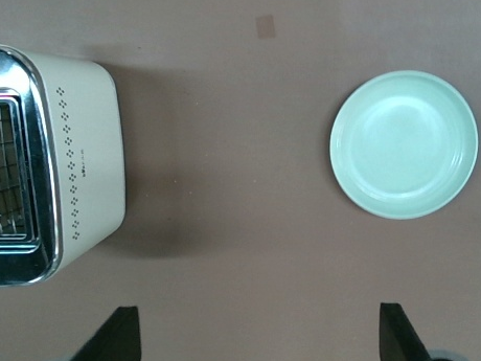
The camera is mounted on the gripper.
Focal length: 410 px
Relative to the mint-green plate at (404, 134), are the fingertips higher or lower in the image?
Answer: lower
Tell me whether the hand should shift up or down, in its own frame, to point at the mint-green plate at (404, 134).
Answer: up
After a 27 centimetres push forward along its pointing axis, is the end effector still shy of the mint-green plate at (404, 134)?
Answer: yep
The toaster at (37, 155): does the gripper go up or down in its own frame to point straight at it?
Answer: up
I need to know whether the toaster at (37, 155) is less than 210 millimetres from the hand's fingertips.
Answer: nope
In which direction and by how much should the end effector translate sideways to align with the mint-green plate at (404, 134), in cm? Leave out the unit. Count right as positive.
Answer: 17.0
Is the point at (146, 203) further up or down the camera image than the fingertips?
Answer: up
